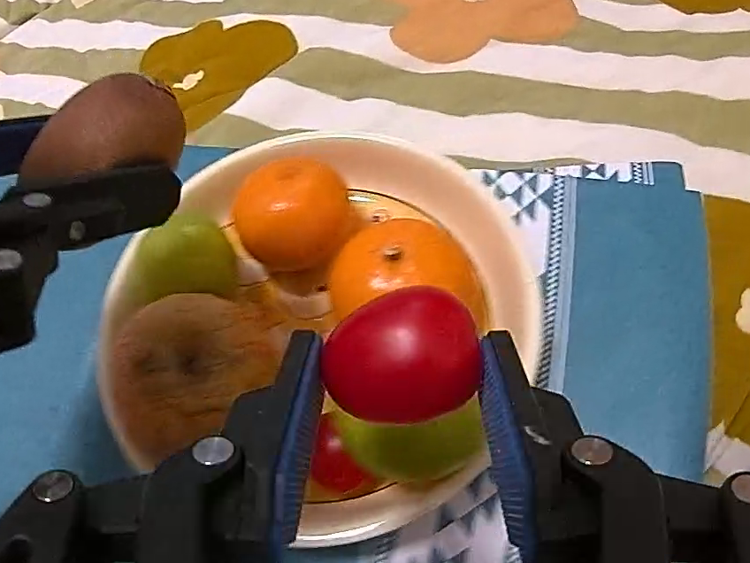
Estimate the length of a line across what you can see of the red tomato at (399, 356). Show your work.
Real size ≈ 2.8 cm
Endpoints: (384, 294), (416, 422)
Apparent size = √((416 − 384)² + (422 − 294)²) = 132 px
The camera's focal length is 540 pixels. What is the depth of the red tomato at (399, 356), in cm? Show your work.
Depth = focal length × real size ÷ apparent size = 540 × 2.8 ÷ 132 = 11.5 cm
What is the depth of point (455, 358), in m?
0.106
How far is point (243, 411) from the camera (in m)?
0.089
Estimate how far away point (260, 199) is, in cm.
24.3
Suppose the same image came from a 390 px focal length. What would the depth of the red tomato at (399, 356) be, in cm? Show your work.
Depth = focal length × real size ÷ apparent size = 390 × 2.8 ÷ 132 = 8.3 cm
